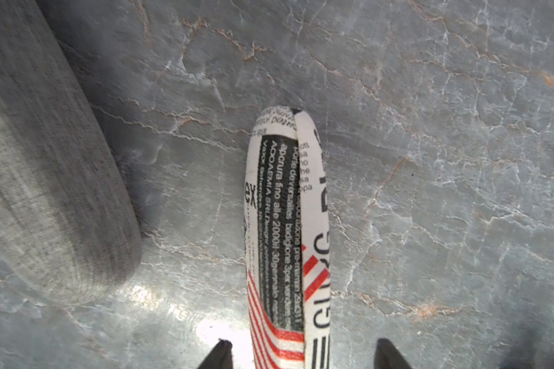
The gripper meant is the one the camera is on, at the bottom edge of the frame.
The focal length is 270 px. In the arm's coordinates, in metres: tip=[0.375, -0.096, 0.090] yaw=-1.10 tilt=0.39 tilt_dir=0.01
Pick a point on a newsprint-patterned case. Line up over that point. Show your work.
Newsprint-patterned case: at (289, 238)
Where the gripper would land: (290, 330)
Gap right in the image ≈ -0.001 m
Gap up in the image ≈ 0.036 m
Image right, in the arm's axes = (cos(yaw), sin(yaw)) = (cos(-1.10), sin(-1.10)) = (0.454, -0.891)
Image up, in the arm's axes = (-sin(yaw), cos(yaw)) = (0.891, 0.454)
Move = gap right × image right + gap up × image up = -0.001 × (0.454, -0.891) + 0.036 × (0.891, 0.454) = (0.032, 0.017) m
Goal = tip + move = (0.375, -0.096) + (0.032, 0.017) = (0.407, -0.079) m
Distance to move = √(0.032² + 0.017²) = 0.036 m
Lined up before the move (within 0.02 m)? 0.036 ≥ 0.02, so no
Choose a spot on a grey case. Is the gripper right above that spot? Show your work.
Grey case: at (18, 155)
Where the gripper would land: (290, 330)
Gap right in the image ≈ -0.092 m
Gap up in the image ≈ 0.066 m
Image right, in the arm's axes = (cos(yaw), sin(yaw)) = (cos(-1.10), sin(-1.10)) = (0.454, -0.891)
Image up, in the arm's axes = (-sin(yaw), cos(yaw)) = (0.891, 0.454)
Move = gap right × image right + gap up × image up = -0.092 × (0.454, -0.891) + 0.066 × (0.891, 0.454) = (0.017, 0.112) m
Goal = tip + move = (0.375, -0.096) + (0.017, 0.112) = (0.392, 0.016) m
Distance to move = √(0.017² + 0.112²) = 0.113 m
Lined up (within 0.02 m)? 0.113 ≥ 0.02, so no
